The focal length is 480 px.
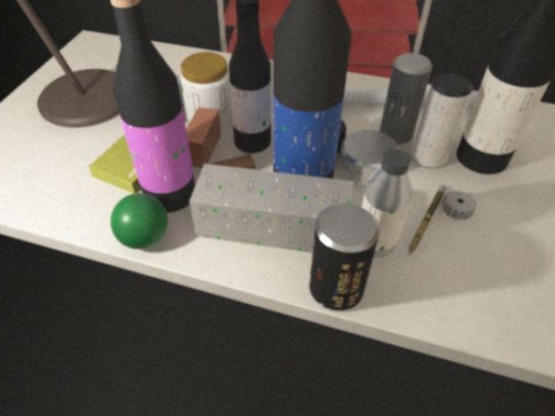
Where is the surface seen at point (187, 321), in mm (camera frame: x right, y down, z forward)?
(-286, 358, 1511)

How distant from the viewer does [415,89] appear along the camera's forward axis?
689 millimetres

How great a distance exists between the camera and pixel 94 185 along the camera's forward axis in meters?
0.707

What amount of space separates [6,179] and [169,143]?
307 mm

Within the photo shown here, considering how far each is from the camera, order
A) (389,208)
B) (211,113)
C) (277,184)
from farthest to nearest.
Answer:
(211,113), (277,184), (389,208)

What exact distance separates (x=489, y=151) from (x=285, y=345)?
0.953m

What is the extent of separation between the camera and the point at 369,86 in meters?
0.879

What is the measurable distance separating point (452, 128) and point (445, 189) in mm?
87

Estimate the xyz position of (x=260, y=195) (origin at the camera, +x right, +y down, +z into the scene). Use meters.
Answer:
(-0.021, -0.016, 0.598)

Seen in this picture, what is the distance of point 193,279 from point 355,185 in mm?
274

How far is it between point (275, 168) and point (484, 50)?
92.22 inches

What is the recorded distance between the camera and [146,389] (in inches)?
53.73

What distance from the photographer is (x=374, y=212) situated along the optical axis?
56.6cm

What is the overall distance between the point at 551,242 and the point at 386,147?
24.8cm

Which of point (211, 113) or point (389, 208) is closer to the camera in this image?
point (389, 208)

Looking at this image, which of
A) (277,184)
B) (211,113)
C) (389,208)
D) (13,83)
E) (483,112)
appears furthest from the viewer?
(13,83)

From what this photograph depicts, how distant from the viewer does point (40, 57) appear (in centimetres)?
256.0

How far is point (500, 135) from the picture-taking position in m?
0.673

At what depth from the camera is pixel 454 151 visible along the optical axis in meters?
0.761

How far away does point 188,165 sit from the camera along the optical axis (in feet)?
2.110

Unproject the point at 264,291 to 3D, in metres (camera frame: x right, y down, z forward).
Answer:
(-0.016, 0.102, 0.587)

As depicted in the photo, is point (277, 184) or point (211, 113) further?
point (211, 113)
